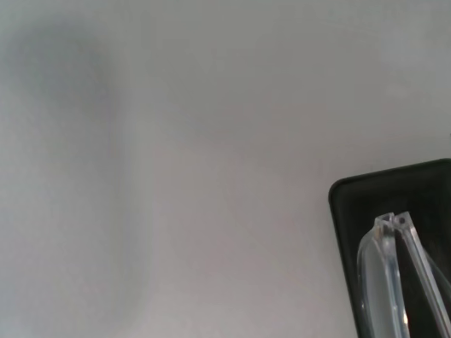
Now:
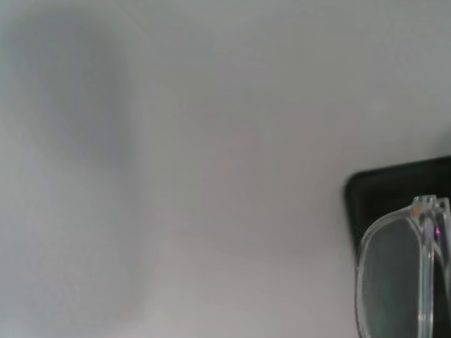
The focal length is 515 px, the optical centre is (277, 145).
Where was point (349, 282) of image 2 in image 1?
[335, 287]
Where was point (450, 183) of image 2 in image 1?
[435, 186]
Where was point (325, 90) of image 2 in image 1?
[310, 95]
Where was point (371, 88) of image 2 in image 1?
[357, 92]
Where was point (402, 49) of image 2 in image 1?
[388, 52]
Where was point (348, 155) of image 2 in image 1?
[333, 160]
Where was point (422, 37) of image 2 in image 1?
[408, 39]
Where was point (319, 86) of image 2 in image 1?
[304, 92]
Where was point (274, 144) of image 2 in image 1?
[261, 151]
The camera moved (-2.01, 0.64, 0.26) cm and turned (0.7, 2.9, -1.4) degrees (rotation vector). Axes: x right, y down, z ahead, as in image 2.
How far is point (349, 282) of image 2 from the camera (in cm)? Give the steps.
Match in image 1: (335, 287)
Lens distortion: small
Corrected for the turn = (335, 287) rotated by (-0.7, -2.9, 1.4) degrees = (305, 294)
Disparity in x = 305 - 349 = -44 px
Pixels from centre = 305 - 277 = 28 px
Depth = (focal length × move right - pixels from centre × move ahead) / disparity = (515 × (-2.01) - 28 × 0.26) / (-44) = (-1035.15 - 7.28) / (-44) = -1042.43 / (-44) = 23.7 cm
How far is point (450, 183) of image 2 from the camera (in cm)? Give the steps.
Match in image 1: (435, 186)
Lens distortion: small
Corrected for the turn = (435, 186) rotated by (-0.7, -2.9, 1.4) degrees = (406, 195)
Disparity in x = 406 - 450 = -44 px
Pixels from centre = 406 - 277 = 129 px
Depth = (focal length × move right - pixels from centre × move ahead) / disparity = (515 × (-2.01) - 129 × 0.26) / (-44) = (-1035.15 - 33.54) / (-44) = -1068.69 / (-44) = 24.3 cm
